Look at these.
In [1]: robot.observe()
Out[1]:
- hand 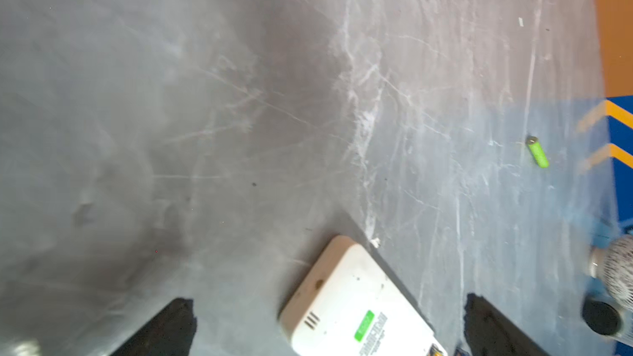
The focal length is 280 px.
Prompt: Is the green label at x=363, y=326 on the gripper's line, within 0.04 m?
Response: No.

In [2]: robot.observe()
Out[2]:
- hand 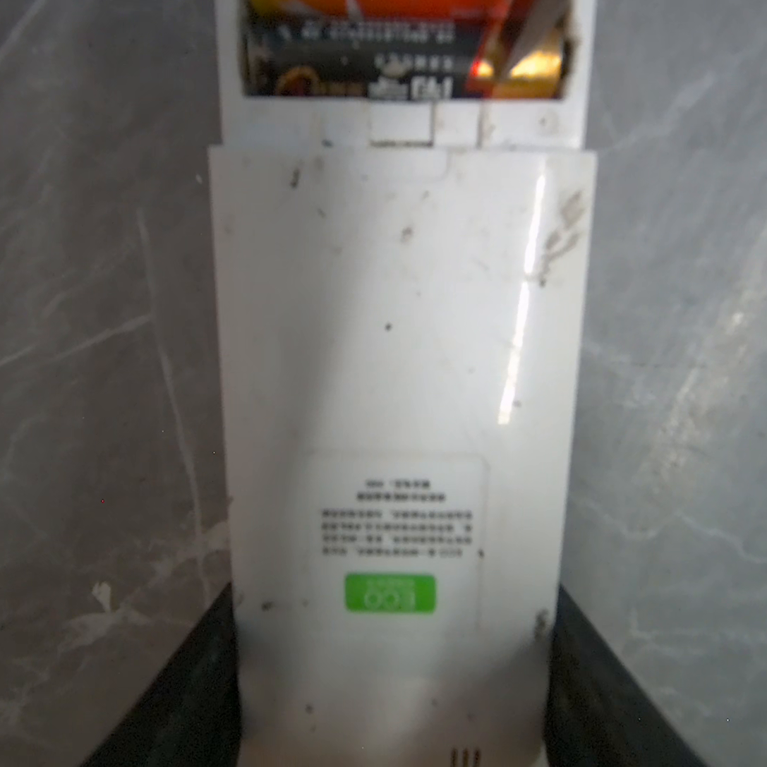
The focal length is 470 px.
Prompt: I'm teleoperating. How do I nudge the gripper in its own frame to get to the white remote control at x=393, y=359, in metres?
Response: Right by 0.001 m, up by 0.055 m and back by 0.003 m.

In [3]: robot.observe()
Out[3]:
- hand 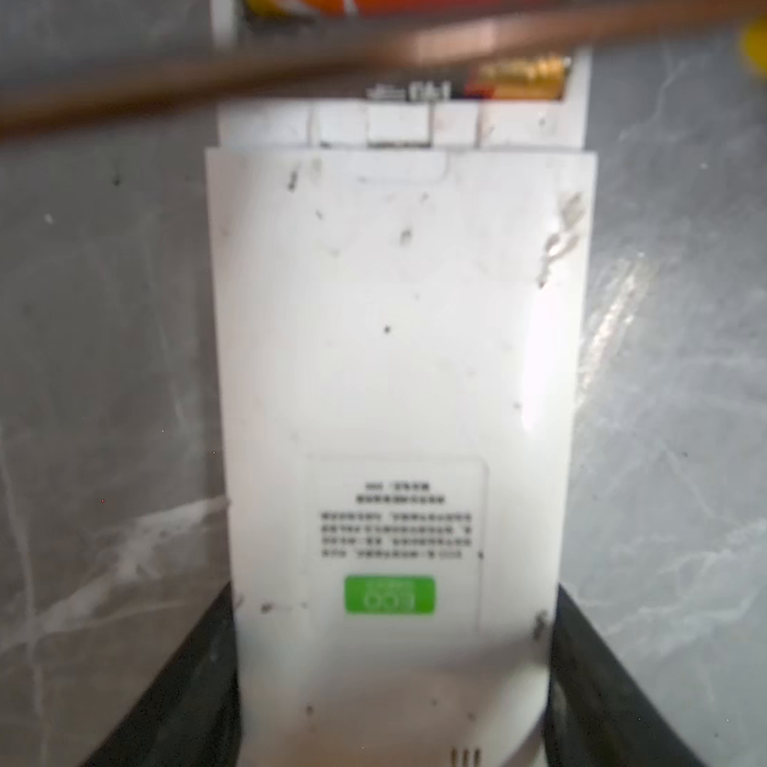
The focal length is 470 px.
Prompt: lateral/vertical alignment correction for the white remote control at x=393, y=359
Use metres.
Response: Right by 0.001 m and up by 0.053 m.

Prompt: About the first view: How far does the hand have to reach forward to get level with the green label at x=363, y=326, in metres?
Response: 0.035 m.

